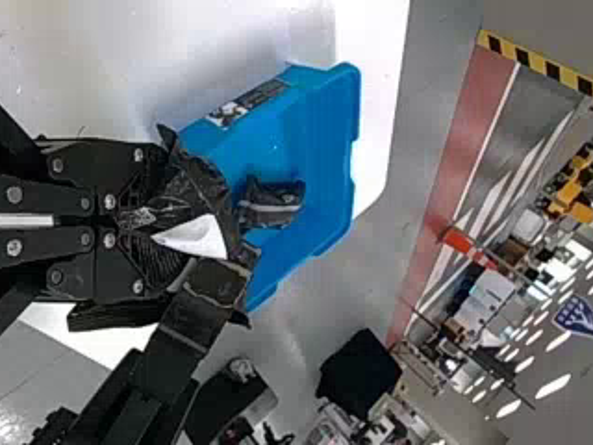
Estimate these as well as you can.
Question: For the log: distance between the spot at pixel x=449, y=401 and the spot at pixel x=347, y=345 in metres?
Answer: 3.33

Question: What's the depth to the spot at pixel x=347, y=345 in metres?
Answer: 4.58

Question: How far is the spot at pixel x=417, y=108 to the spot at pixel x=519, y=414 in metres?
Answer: 5.33

